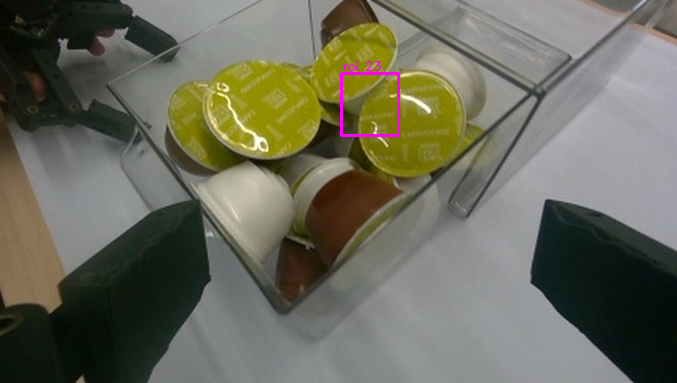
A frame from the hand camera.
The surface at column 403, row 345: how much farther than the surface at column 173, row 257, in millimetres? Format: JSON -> {"value_mm": 119}
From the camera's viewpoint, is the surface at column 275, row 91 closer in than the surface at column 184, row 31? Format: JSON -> {"value": true}
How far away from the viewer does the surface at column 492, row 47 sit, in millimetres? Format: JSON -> {"value_mm": 314}
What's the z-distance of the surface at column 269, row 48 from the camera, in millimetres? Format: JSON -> {"value_mm": 217}
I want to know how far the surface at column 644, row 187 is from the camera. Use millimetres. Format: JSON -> {"value_mm": 239}
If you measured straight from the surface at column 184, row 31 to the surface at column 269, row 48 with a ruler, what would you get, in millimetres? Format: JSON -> {"value_mm": 186}
